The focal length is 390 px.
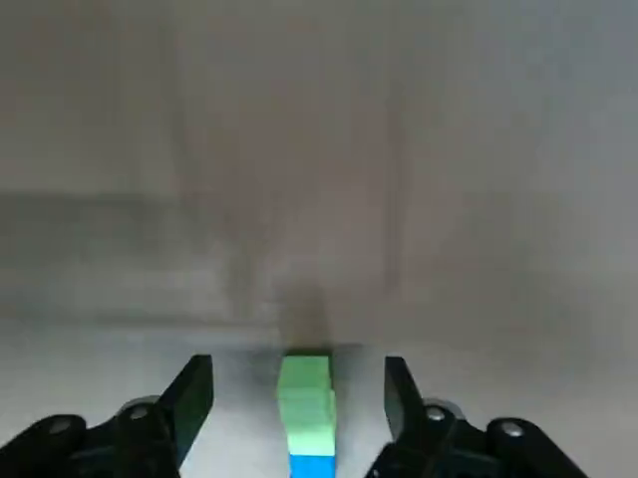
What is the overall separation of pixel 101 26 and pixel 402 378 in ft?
0.495

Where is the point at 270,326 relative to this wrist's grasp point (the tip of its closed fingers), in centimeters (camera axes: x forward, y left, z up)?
(1.2, 1.3, 1.5)

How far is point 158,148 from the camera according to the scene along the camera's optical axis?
140 mm

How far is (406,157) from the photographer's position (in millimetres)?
135

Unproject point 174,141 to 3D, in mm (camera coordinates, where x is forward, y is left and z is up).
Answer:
(139, 53, 37)

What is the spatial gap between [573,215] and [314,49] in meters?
0.108

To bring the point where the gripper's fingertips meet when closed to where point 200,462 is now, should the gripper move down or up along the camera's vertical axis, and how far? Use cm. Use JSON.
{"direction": "down", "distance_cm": 6.7}

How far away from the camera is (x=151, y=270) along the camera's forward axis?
161mm

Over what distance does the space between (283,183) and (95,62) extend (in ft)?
0.247

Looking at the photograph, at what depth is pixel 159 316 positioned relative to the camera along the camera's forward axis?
171 millimetres

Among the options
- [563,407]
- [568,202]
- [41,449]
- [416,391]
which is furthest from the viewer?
[563,407]

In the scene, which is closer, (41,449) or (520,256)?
(41,449)

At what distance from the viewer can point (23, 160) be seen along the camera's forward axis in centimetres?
14.6

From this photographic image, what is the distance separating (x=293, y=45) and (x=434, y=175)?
0.064 metres

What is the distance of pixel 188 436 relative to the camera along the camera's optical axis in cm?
12.0

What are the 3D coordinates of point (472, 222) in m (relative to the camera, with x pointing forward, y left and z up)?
(0.142, -0.056, 0.008)

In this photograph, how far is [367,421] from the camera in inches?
7.29

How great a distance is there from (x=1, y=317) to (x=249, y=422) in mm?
126

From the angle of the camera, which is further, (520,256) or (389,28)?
(520,256)

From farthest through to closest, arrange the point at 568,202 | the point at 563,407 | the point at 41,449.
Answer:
1. the point at 563,407
2. the point at 568,202
3. the point at 41,449

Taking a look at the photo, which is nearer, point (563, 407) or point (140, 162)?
point (140, 162)

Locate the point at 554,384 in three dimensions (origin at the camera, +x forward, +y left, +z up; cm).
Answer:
(16.6, -10.2, -6.1)

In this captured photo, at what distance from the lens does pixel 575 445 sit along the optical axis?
7.05 inches

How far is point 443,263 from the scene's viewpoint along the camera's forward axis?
149 mm

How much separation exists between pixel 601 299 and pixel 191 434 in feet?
0.519

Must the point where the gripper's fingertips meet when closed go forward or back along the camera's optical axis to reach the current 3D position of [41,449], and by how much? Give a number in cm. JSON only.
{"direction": "back", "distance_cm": 6.7}

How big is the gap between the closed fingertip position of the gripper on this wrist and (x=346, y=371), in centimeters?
2.7
